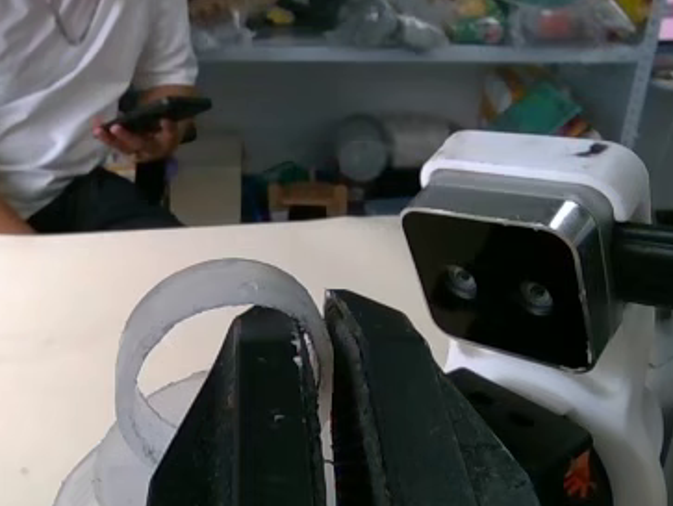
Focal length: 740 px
Is the point at (110, 10) further away from the camera than the point at (579, 480)? Reply YES or NO. -> YES
What is the Euclidean distance between the point at (579, 480) and the point at (566, 121)? Report lengths in inches. Leave out the unit. -> 57.7
Of the point at (225, 284) and the point at (50, 215), which sits deeper in the scene? -> point at (50, 215)
Looking at this photo, is the point at (566, 121) farther from the camera than the point at (88, 125)? Reply YES or NO. -> YES
How much distance separates the camera from the point at (609, 180)? Report lengths in inches. Leave out the unit. -> 5.6
